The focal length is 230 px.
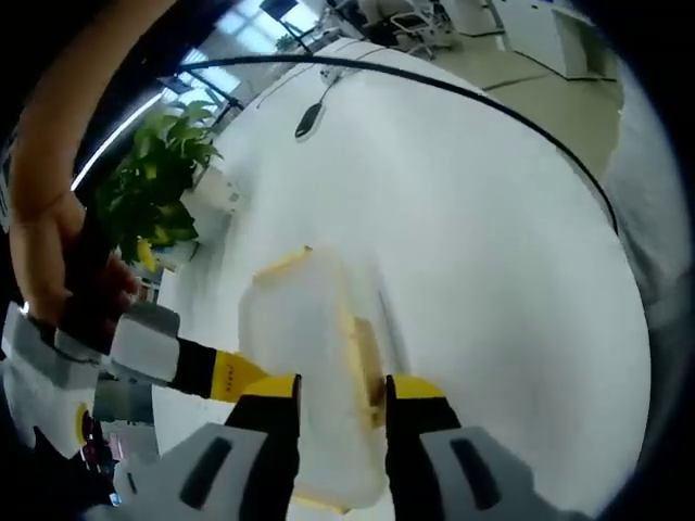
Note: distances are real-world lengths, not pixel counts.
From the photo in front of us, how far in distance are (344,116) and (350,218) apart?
0.785 ft

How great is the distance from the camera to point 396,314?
7.15 inches

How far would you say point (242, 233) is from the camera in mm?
387

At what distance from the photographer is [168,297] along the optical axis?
62.1cm

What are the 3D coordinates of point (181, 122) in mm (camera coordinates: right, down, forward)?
(-294, -267, 270)

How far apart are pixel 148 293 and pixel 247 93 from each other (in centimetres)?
418.0

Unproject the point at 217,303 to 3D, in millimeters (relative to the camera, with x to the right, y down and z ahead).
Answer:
(-226, 61, 363)

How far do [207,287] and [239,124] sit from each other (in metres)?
1.051

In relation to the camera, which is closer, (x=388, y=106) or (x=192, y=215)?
(x=388, y=106)

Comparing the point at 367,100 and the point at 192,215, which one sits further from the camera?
the point at 192,215

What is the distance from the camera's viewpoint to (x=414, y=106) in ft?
0.842

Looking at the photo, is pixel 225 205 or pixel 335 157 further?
pixel 225 205

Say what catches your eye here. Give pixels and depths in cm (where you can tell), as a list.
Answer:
- potted plant (153, 190)
- white round table (489, 250): 15.3 cm
- black cable (439, 83)

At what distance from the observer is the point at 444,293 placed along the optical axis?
0.164 meters

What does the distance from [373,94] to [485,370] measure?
1.449ft

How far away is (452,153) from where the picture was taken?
0.655 ft

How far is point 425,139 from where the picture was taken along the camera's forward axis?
0.741 feet

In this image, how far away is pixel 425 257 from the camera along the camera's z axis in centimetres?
18.4
